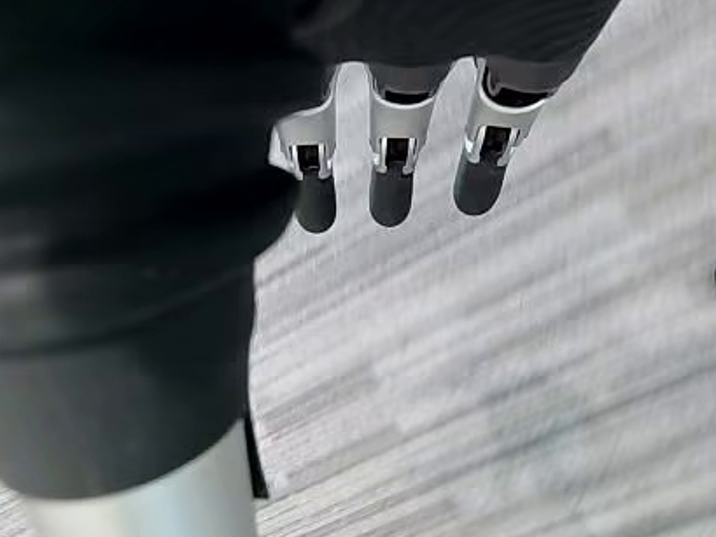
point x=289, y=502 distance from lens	0.649 m
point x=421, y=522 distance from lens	0.596 m
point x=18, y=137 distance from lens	0.043 m
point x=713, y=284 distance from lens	0.526 m
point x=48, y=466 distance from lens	0.057 m
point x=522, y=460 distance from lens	0.567 m
